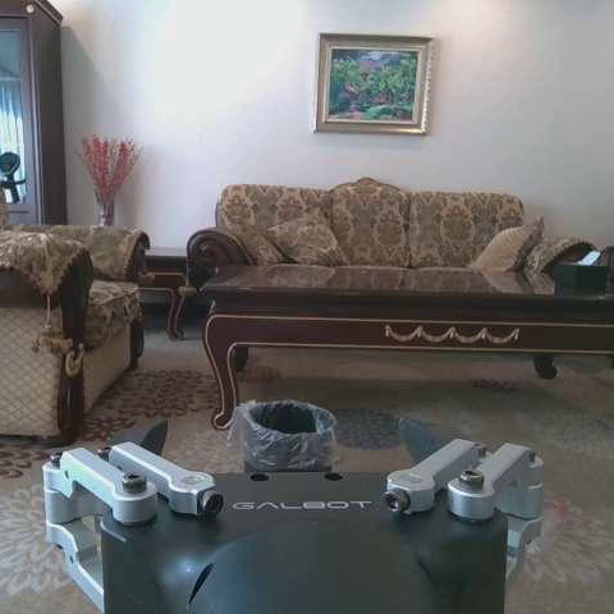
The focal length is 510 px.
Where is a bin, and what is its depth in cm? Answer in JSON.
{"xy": [283, 436], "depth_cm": 110.6}
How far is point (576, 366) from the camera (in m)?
2.697
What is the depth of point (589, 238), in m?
3.620
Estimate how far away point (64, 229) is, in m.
2.299
